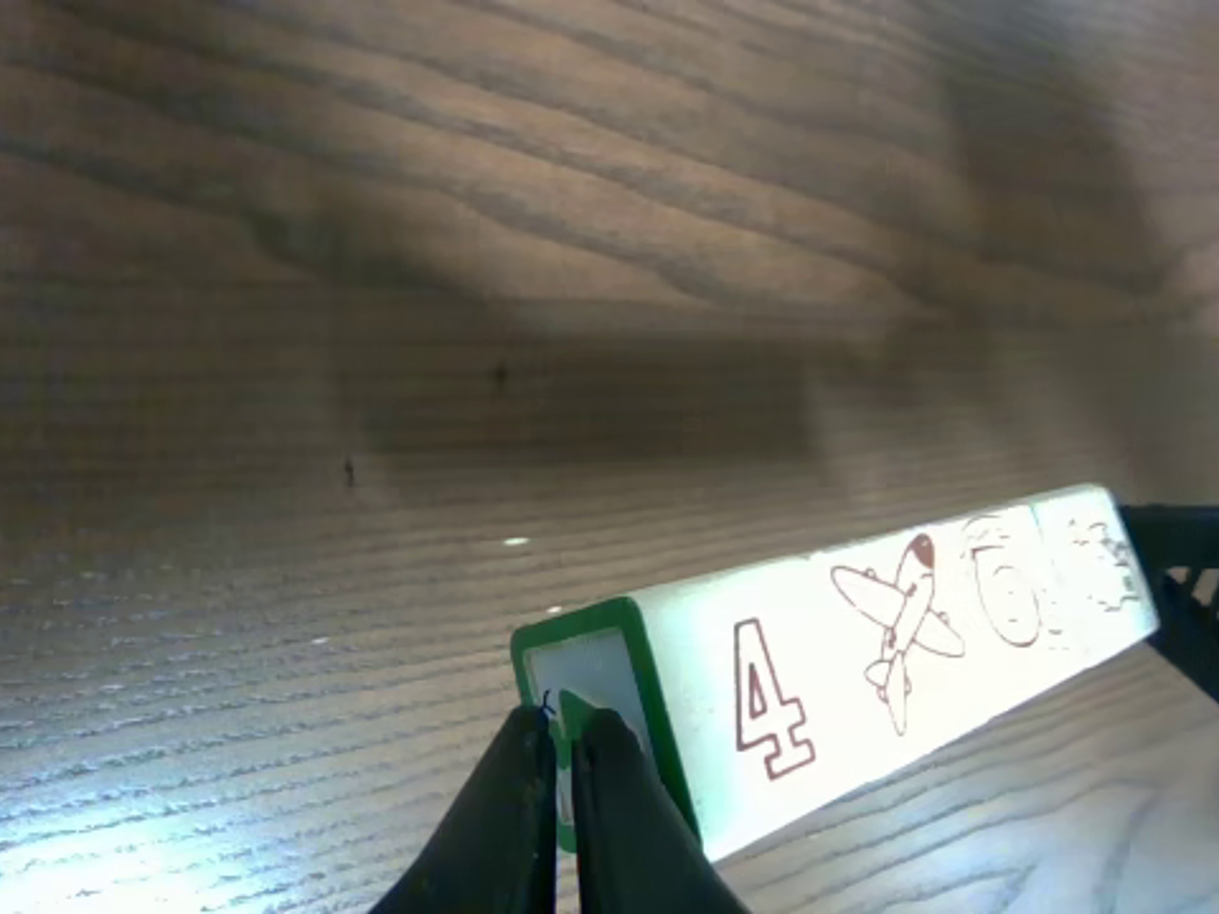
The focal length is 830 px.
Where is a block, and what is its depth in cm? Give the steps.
Location: (801, 668)
Edges: (806, 554), (878, 777)
Span in pixels = sqrt((878 - 806)**2 + (777 - 554)**2) = 234 px
Physical span ~ 2.9 cm
Distance = focal length * physical span / span in pixels = 830 * 2.9 / 234 = 10.3 cm
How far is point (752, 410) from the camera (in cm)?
21.1
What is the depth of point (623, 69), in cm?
19.3
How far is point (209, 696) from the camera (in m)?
0.14
